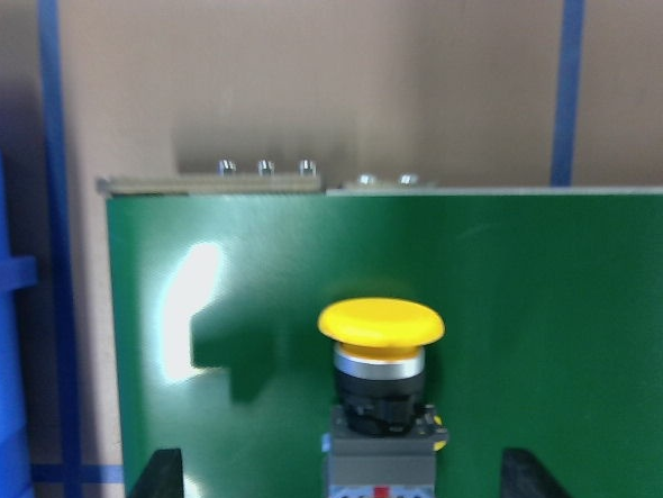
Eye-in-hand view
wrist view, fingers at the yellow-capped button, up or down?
Shift up, then it points at the yellow-capped button.
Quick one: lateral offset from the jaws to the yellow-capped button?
For the yellow-capped button: 0.4in to the right.
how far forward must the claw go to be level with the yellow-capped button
Approximately 0.7in.
